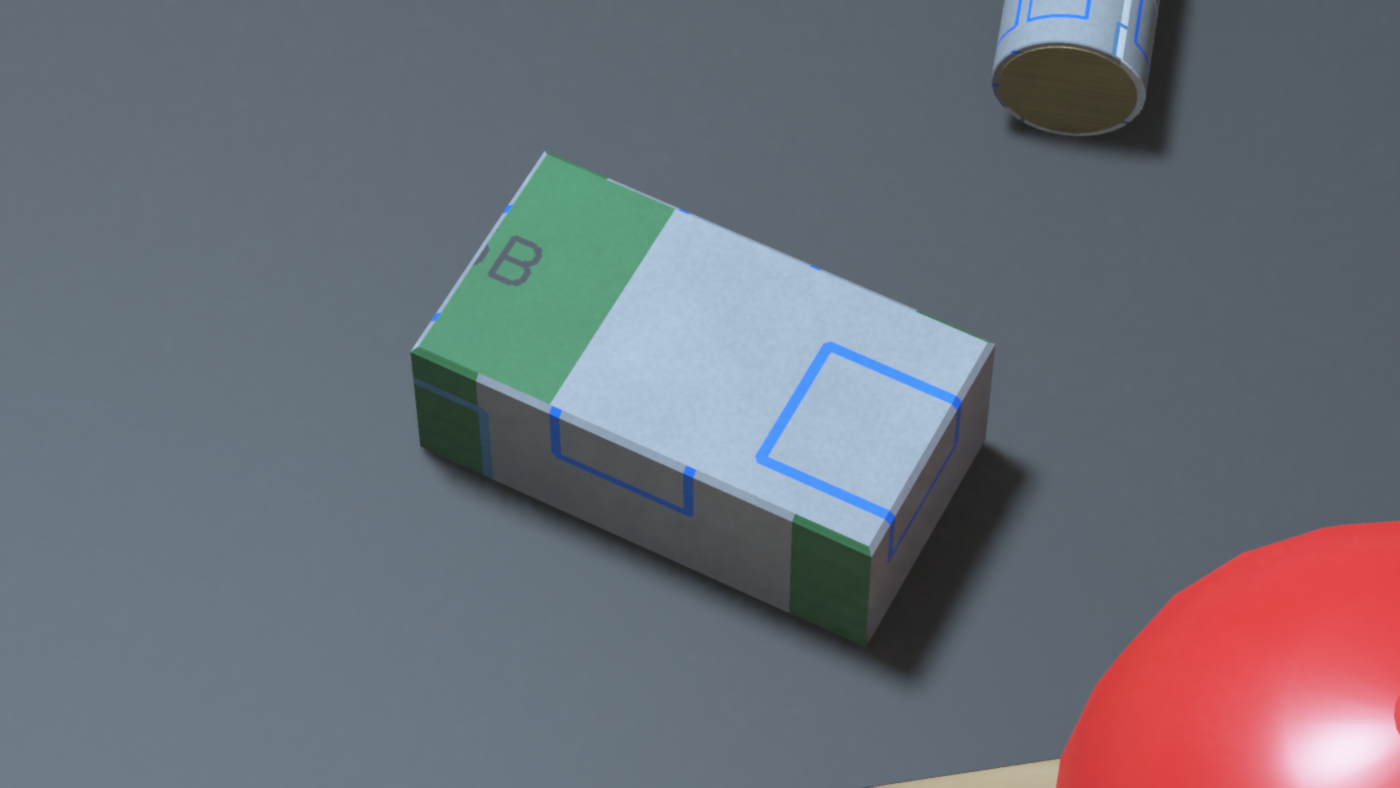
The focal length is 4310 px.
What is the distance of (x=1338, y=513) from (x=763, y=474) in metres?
0.08

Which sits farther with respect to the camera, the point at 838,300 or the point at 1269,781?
the point at 838,300

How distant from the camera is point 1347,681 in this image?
463 mm

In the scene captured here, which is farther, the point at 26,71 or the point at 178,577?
the point at 26,71

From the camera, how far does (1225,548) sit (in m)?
0.56

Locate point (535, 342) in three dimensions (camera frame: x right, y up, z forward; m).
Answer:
(-0.021, 0.007, 0.545)

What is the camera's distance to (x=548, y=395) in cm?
54.1

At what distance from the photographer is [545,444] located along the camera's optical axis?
0.55 meters

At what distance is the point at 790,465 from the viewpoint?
53.5 centimetres

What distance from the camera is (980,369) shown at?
544mm

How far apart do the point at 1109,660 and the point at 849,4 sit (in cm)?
11.0

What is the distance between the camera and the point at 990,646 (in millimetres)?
549

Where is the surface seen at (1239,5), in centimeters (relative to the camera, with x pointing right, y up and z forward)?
(7.6, 5.4, 60.5)

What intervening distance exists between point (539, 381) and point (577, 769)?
49 millimetres

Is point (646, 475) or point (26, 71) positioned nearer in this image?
point (646, 475)

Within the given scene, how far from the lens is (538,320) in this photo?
0.55 meters

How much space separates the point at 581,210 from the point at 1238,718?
131 mm
